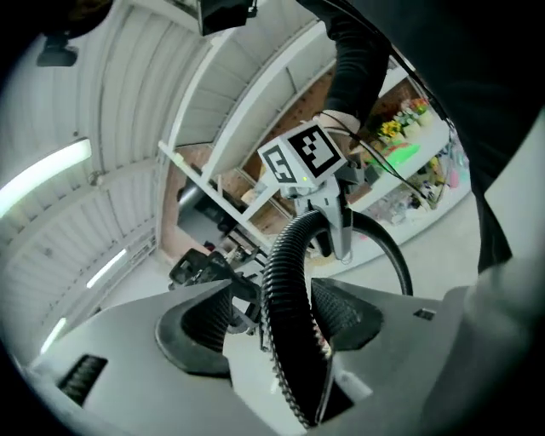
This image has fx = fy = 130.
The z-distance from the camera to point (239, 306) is 929 mm.
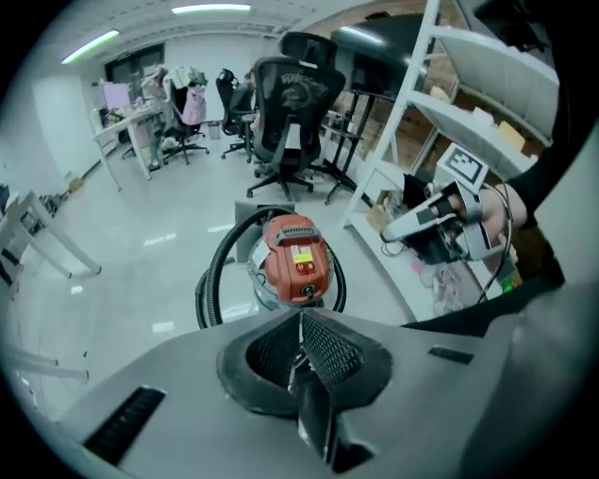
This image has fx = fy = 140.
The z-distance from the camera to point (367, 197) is 1544 mm.
